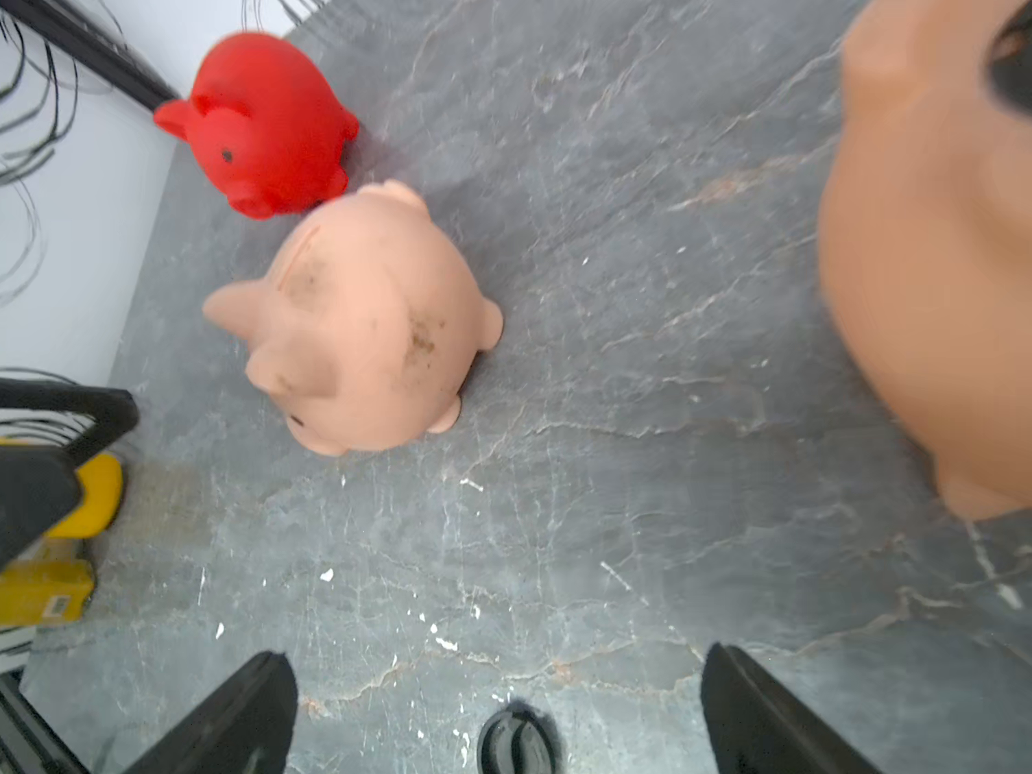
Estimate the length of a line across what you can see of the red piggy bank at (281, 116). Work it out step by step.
Physical size ~ 10.9 cm
Edges: (211, 180), (323, 79)
Size in pixels = sqrt((323 - 211)**2 + (180 - 79)**2) = 151 px
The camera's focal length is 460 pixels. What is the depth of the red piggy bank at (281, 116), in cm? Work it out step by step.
Depth = focal length * physical size / size in pixels = 460 * 10.9 / 151 = 33.2 cm
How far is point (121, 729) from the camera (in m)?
0.368
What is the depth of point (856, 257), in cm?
10.8
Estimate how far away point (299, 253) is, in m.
0.192
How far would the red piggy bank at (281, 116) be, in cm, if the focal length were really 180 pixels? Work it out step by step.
Depth = focal length * physical size / size in pixels = 180 * 10.9 / 151 = 13.0 cm
